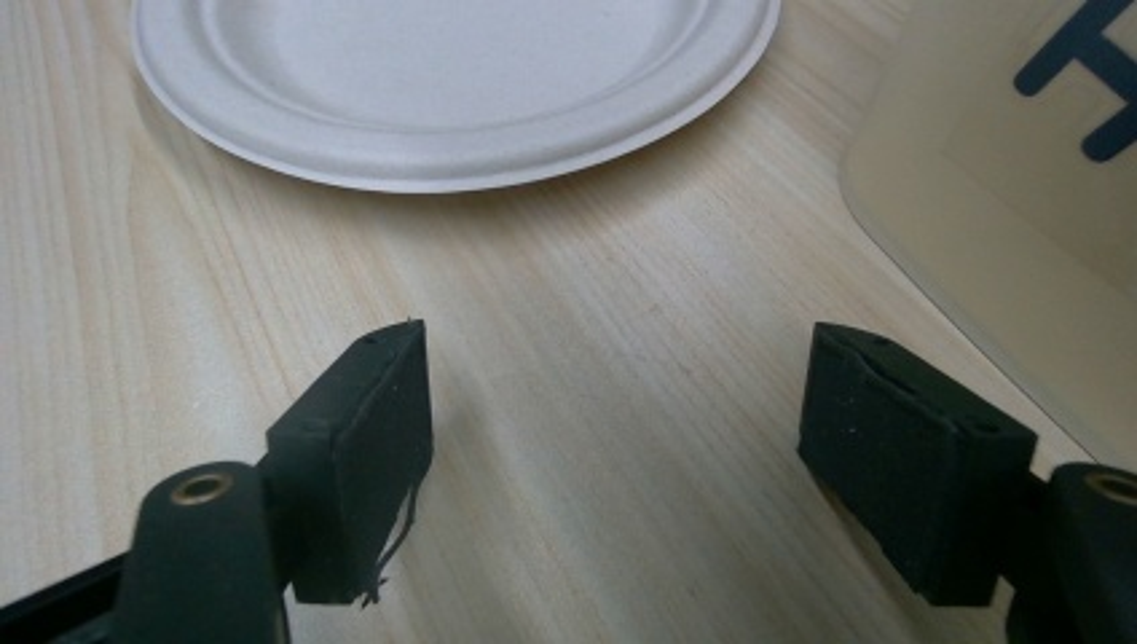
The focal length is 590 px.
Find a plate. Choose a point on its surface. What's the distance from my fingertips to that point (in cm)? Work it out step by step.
Where the fingertips would meet: pixel (613, 355), depth ≈ 11.2 cm
Plate: pixel (368, 95), depth ≈ 15.5 cm
Ahead = object depth - fingertip depth = 15.5 - 11.2 = 4.3 cm
Right of the fingertips ≈ -6.2 cm
Down from the fingertips ≈ -6.7 cm
Total distance = √(ahead² + right² + down²) = √(4.3² + (-6.2)² + (-6.7)²) = 10.1 cm
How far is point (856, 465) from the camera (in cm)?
7.7
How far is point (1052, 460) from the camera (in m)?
0.104
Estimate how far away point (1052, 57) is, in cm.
8.1
